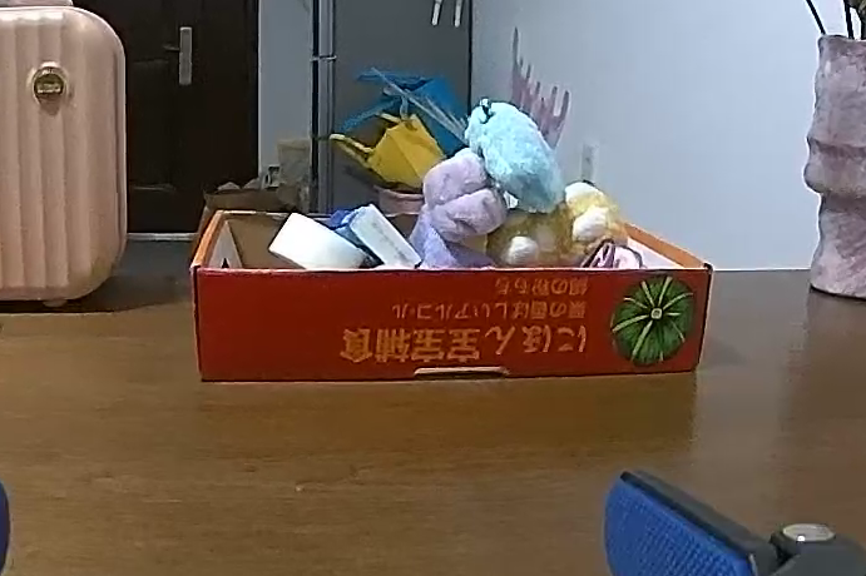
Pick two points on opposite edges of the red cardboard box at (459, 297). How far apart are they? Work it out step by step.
Physical size ~ 32.2 cm
Endpoints: (194, 297), (707, 297)
Size in the image = 707 - 194 = 513 px
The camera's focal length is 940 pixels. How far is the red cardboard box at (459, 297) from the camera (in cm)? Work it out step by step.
Distance from the camera = focal length * physical size / size in the image = 940 * 32.2 / 513 = 59.0 cm
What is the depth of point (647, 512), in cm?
12.4
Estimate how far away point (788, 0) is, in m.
1.229
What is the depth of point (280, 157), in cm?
502.4
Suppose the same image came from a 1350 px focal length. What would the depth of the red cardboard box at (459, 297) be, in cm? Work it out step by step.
Distance from the camera = focal length * physical size / size in the image = 1350 * 32.2 / 513 = 84.7 cm
